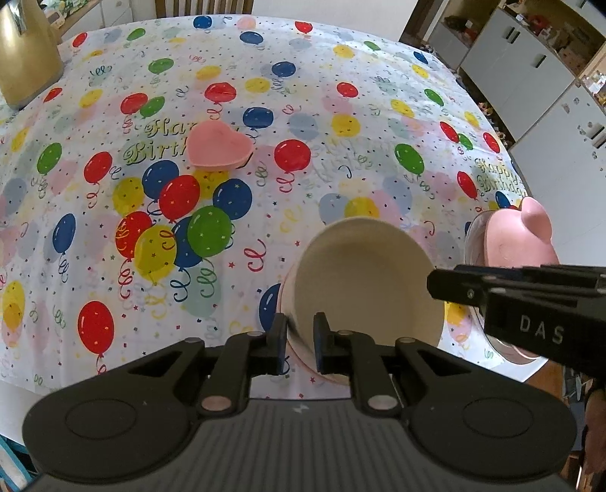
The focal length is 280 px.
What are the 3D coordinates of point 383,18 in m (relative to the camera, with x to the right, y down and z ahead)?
(0.400, -1.120, 0.966)

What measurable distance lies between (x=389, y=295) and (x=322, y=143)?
22.6 cm

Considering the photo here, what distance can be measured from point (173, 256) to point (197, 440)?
224mm

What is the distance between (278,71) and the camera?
38.1cm

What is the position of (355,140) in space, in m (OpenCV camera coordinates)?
(0.073, -0.146, 0.347)

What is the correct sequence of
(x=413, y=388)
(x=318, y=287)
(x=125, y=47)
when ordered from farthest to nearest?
1. (x=125, y=47)
2. (x=318, y=287)
3. (x=413, y=388)

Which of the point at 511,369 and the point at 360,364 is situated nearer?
the point at 360,364

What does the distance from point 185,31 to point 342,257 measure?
0.550 metres

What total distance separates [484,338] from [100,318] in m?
0.413

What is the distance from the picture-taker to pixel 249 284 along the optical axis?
25.1cm

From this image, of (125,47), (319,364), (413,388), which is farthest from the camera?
(125,47)

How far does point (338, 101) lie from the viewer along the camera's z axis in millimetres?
370

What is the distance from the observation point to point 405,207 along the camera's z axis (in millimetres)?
322

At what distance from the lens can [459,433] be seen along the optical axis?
0.044 meters

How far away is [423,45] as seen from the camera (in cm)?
214.3

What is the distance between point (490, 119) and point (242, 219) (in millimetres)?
2508

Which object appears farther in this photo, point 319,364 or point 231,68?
point 231,68

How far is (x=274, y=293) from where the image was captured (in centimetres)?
25.2

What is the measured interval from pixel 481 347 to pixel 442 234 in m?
0.148

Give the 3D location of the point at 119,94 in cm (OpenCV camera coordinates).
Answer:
(-26.7, -23.4, 30.9)

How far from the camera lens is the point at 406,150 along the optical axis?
0.363m

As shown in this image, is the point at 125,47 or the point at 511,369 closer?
the point at 511,369

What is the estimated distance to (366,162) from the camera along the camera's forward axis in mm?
335
